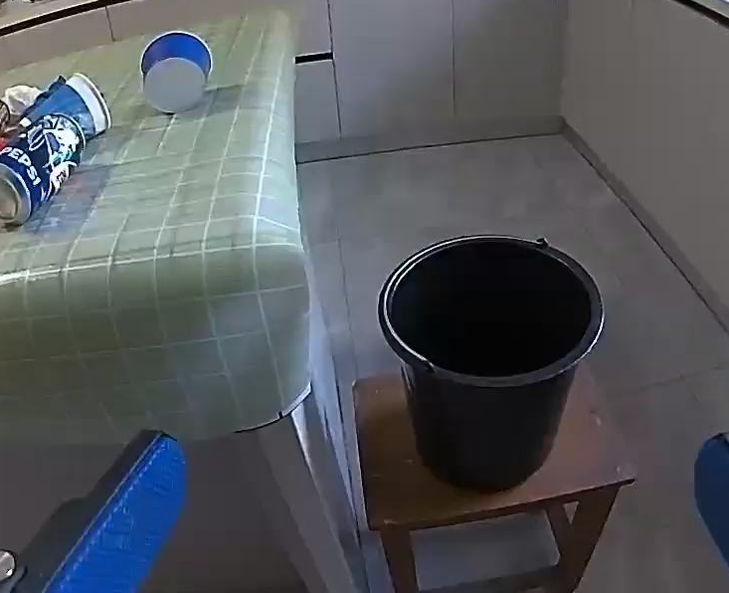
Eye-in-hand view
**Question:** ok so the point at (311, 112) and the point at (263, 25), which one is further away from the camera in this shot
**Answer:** The point at (311, 112)

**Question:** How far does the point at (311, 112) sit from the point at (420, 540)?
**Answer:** ~154.7cm

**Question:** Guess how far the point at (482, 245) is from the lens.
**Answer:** ~69.6cm

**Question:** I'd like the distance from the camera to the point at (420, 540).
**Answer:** ~108.3cm

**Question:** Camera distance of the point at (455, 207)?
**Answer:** ~192.0cm

